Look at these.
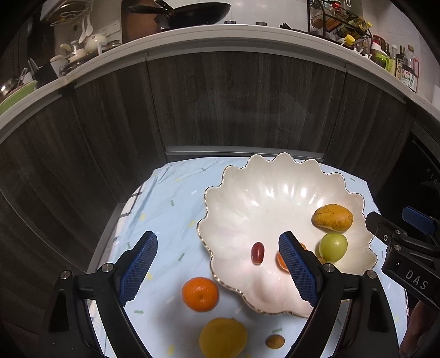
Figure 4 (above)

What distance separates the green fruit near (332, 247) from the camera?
194 millimetres
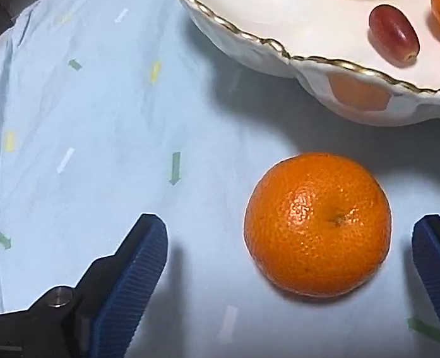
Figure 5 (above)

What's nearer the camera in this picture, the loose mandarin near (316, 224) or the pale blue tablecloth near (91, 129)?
The loose mandarin
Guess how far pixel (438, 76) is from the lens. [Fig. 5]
154 millimetres
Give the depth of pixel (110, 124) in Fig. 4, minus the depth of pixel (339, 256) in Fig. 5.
401 millimetres
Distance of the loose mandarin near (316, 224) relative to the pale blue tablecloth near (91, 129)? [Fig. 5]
133 millimetres
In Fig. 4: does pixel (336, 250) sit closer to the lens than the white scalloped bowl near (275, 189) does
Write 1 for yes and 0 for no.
1
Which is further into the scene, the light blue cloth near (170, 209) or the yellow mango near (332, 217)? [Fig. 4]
The light blue cloth
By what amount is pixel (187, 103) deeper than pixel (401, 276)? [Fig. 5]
62 millimetres
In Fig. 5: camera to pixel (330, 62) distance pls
93 millimetres
